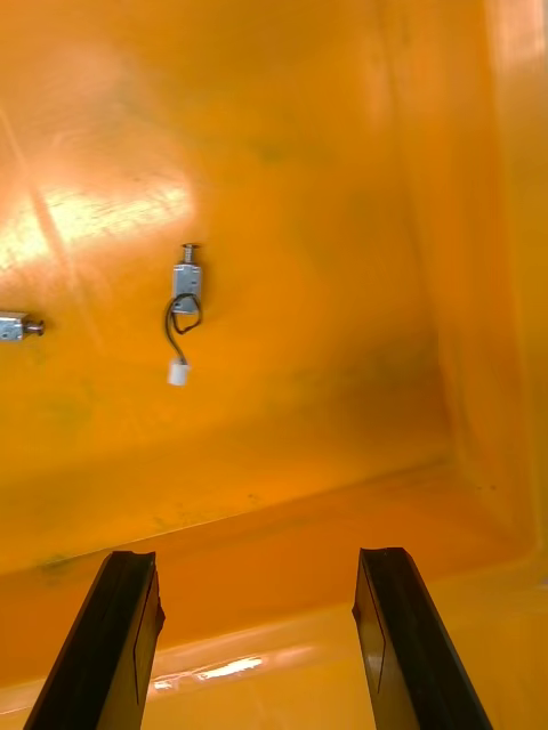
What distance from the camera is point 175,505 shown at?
238 millimetres

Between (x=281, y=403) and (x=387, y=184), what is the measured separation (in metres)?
0.110

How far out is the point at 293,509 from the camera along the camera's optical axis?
0.238 metres

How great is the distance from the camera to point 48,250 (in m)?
0.192

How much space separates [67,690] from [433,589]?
152 millimetres

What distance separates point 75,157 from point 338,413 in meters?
0.163

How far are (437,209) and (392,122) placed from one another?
3.9 centimetres

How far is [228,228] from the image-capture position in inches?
7.53

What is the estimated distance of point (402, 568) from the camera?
91 mm

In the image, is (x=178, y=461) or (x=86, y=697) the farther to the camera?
(x=178, y=461)

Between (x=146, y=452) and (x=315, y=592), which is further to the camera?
(x=146, y=452)

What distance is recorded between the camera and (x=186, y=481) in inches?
9.19

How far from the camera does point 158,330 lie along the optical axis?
0.205 metres

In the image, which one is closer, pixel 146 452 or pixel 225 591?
pixel 225 591

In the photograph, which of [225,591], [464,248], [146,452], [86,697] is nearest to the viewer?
[86,697]

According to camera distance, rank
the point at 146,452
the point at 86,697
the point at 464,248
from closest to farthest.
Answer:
the point at 86,697, the point at 464,248, the point at 146,452

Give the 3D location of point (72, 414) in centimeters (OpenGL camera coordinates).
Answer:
(-9.3, -3.0, -21.8)

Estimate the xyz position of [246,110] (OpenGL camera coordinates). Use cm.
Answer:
(-0.7, 9.7, -17.6)

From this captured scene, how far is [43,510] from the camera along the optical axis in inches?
9.31

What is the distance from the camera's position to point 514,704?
11.85 inches

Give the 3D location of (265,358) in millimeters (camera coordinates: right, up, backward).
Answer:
(1, -2, -212)

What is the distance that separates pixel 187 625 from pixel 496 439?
0.501ft

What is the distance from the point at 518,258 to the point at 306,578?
0.153 meters
